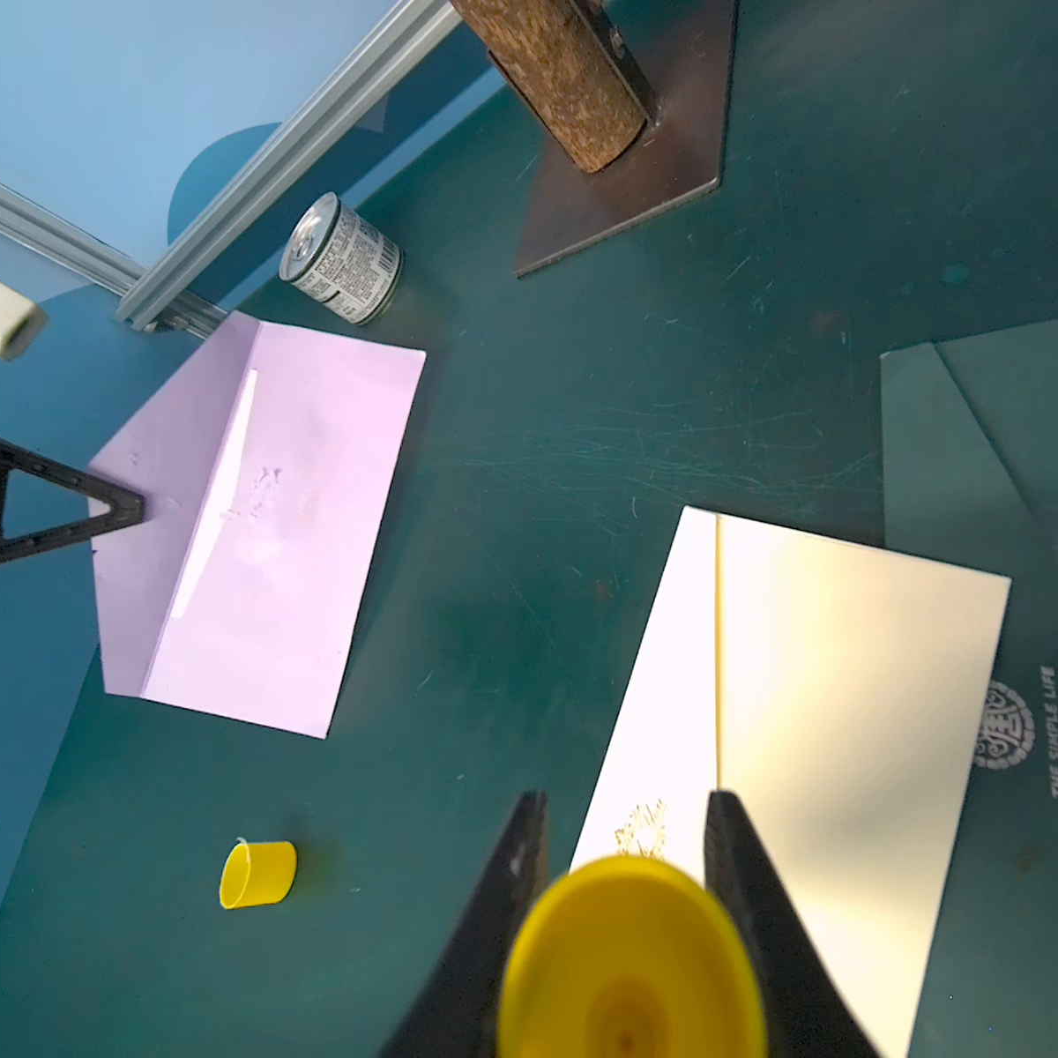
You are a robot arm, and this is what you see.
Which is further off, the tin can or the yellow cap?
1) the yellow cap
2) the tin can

2

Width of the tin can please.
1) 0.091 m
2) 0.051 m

1

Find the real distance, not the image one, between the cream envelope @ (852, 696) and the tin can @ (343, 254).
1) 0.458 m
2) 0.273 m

1

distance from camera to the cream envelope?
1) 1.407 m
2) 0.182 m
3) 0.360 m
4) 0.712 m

2

